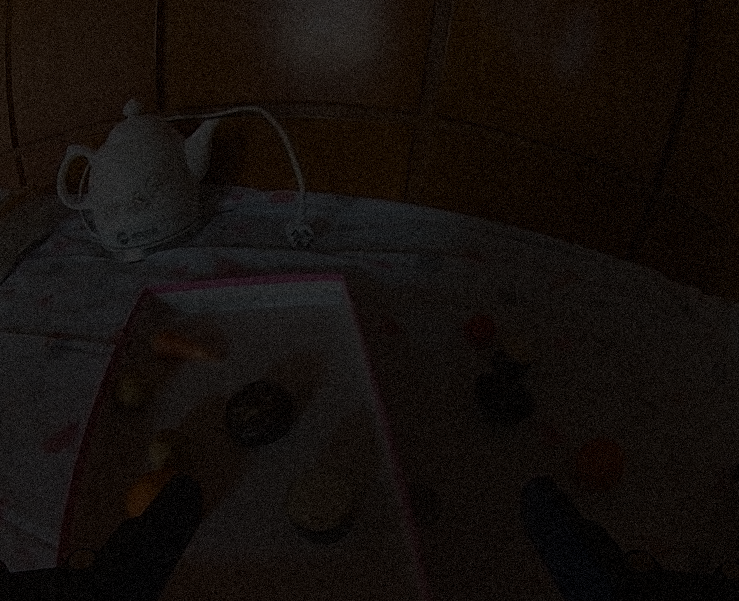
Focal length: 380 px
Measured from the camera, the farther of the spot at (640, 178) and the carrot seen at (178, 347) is the spot at (640, 178).
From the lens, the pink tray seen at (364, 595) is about 0.149 metres away.
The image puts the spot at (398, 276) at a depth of 0.400 metres.
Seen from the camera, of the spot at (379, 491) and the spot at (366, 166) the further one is the spot at (366, 166).
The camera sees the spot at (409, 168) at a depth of 0.516 metres.
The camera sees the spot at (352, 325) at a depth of 0.298 metres.
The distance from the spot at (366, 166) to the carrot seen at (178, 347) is 0.360 metres.
